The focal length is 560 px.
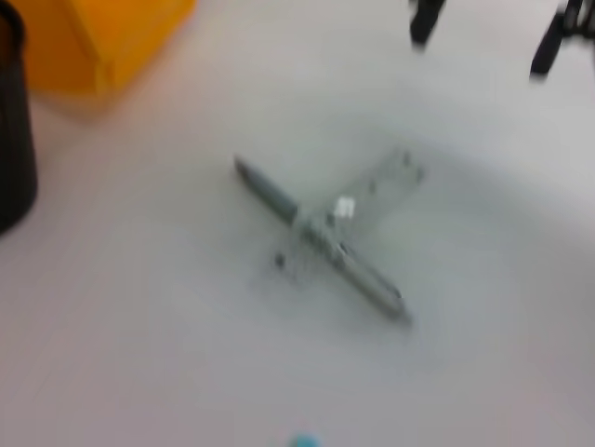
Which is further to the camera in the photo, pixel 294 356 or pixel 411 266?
pixel 411 266

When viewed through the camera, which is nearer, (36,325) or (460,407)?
(36,325)

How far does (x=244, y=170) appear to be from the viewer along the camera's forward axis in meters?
0.350

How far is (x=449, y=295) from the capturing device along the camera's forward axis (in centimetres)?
34.4

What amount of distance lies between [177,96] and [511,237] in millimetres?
245

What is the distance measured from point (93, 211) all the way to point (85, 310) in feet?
0.197

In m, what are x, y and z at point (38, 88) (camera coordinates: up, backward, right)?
(0.084, -0.348, -0.154)

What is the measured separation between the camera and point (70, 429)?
0.813ft

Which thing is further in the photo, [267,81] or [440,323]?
[267,81]

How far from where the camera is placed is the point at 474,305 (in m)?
0.344

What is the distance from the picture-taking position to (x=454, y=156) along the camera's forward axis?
1.379ft

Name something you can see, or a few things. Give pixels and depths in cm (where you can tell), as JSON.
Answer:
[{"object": "clear ruler", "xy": [387, 182]}, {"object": "grey pen", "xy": [316, 238], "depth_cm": 33.1}]

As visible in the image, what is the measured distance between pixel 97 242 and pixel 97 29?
0.112 m

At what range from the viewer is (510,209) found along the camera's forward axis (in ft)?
1.321

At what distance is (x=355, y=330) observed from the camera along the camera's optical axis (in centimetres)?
31.3

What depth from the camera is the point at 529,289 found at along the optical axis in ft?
1.193

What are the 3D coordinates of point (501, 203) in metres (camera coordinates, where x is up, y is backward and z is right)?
(0.016, -0.403, 0.149)

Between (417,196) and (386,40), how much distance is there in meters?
0.170
